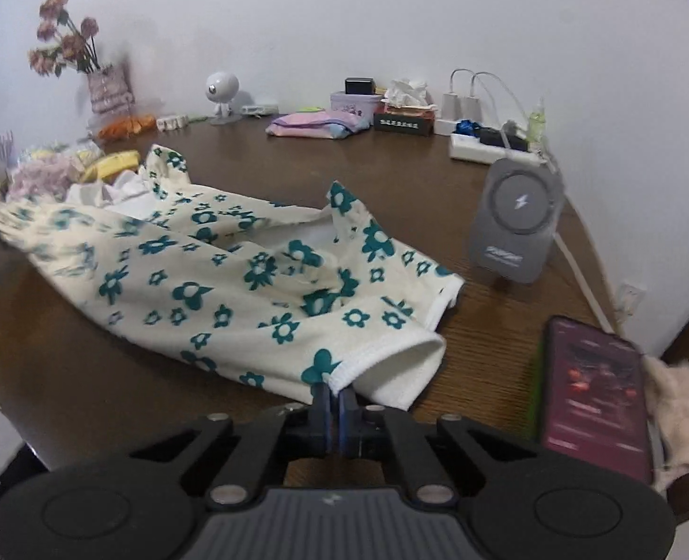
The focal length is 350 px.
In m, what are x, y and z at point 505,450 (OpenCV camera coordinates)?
(0.038, 0.039, 0.068)

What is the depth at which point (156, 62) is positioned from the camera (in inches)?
31.32

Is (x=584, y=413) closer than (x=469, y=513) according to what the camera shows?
No

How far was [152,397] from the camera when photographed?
18.5cm

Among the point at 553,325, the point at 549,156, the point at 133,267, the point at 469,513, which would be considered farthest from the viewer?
the point at 549,156

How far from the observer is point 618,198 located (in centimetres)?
57.4

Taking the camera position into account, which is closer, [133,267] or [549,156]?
[133,267]

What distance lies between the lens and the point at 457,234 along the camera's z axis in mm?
329

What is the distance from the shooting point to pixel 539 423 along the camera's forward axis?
0.430 feet

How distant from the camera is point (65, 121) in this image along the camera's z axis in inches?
41.51

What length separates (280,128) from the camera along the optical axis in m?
0.60

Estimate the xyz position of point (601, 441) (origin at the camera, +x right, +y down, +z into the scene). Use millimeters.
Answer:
(118, 70, 114)

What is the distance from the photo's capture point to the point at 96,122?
2.752ft

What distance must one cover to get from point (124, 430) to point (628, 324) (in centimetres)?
101.4

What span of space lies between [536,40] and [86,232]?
0.76 meters

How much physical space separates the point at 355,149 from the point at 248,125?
1.045 feet

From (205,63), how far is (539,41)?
0.80 m

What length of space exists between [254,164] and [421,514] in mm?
514

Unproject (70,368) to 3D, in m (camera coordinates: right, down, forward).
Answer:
(-0.206, 0.062, 0.198)

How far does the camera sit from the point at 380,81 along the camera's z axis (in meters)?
0.67

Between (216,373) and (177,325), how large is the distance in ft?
0.12

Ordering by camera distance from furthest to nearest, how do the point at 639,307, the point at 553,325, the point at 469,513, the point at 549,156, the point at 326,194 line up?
the point at 639,307 → the point at 549,156 → the point at 326,194 → the point at 553,325 → the point at 469,513

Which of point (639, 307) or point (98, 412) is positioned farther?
point (639, 307)
